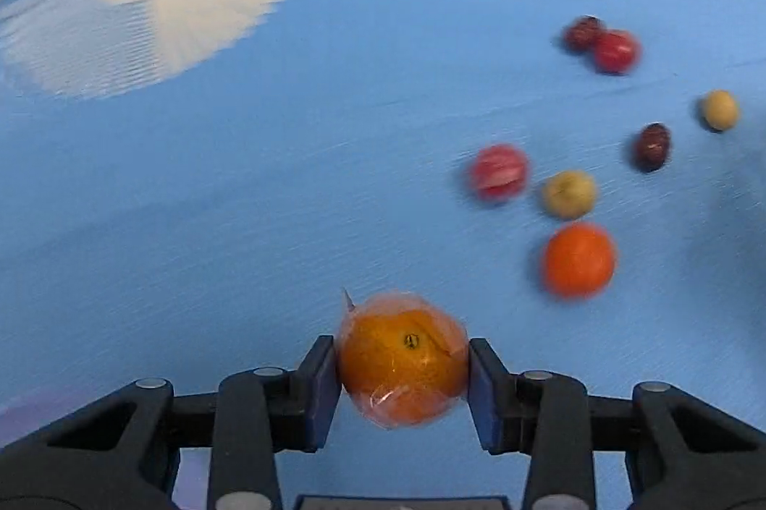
**Okay, so there's the small yellow fruit at pixel (720,110). Is the wrapped orange at pixel (403,364) farther from the camera than that, or closer?**
Closer.

**Which horizontal direction in the frame leads the wrapped orange at pixel (403,364) to the dark red fruit at pixel (652,146)?**
Right.

**So in this shot, is the dark red fruit at pixel (652,146) right or left of the pink-red fruit at pixel (497,173)?**
Right.

